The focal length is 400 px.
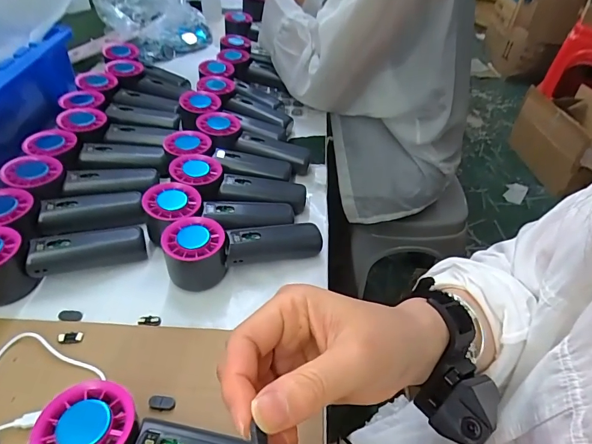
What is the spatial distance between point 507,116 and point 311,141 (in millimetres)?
1907

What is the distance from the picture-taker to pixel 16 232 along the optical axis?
0.38 metres

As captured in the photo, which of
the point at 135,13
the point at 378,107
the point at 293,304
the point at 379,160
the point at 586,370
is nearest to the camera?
the point at 293,304

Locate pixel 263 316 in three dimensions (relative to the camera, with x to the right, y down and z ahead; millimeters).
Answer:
(-15, 45, 189)

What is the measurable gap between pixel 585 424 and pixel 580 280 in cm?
8.7

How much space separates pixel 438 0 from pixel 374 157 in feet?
0.87

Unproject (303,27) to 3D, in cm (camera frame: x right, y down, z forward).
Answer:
(1.1, -29.1, 59.4)

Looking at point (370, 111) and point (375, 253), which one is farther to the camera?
point (375, 253)

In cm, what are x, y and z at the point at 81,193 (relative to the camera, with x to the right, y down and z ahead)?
(-24.0, -3.2, 45.5)

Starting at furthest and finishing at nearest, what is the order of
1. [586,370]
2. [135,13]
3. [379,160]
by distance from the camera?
[135,13], [379,160], [586,370]

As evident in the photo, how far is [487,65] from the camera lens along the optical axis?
251.9cm

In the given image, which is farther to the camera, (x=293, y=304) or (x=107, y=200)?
(x=107, y=200)

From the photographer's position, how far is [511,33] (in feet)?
7.85

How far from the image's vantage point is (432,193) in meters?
0.78

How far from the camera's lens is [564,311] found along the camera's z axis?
0.26 m

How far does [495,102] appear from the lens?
87.12 inches

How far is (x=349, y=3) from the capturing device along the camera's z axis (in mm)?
552

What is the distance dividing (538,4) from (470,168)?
1303mm

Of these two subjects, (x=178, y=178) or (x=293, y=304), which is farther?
(x=178, y=178)

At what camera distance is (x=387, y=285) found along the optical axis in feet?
4.42

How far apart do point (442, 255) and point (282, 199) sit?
57.4cm

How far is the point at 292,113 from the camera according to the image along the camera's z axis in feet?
2.19

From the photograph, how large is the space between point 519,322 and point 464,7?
1.808ft
